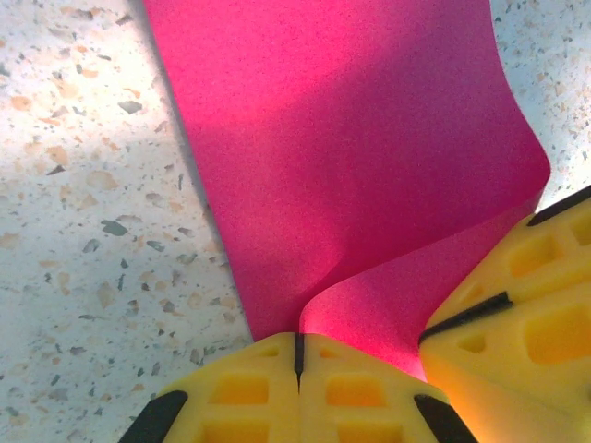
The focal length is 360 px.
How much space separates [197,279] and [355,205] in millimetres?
45

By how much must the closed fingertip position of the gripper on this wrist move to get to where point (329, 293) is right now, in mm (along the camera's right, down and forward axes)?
(8, -15, 2)

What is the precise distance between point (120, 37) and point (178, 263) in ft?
0.165

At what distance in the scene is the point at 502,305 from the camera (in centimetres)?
7.2

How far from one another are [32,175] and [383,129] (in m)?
0.083

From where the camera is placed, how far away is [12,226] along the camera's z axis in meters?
0.071

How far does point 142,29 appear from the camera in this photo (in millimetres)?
76

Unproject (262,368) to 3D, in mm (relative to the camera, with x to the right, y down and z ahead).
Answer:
(-6, 29, 70)

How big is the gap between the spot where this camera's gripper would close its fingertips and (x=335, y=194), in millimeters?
42

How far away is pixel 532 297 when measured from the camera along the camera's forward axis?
0.071 meters

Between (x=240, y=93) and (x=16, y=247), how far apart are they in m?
0.057

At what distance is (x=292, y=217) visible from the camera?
0.090 m

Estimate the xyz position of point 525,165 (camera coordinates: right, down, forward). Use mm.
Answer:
(76, -18, 118)

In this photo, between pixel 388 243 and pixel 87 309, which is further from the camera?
pixel 388 243

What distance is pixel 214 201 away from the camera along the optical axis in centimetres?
8.4

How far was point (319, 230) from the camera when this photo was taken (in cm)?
9.3

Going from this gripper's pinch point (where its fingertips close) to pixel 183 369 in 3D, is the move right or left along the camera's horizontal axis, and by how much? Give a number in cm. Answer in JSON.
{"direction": "left", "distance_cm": 2.8}

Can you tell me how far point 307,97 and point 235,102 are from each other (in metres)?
0.018

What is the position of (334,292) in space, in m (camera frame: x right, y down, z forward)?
(0.010, 0.019, 0.095)

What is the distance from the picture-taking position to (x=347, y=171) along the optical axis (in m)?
0.095

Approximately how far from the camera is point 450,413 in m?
0.056

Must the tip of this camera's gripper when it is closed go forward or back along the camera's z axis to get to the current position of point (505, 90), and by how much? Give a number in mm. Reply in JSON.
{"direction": "forward", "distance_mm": 19}
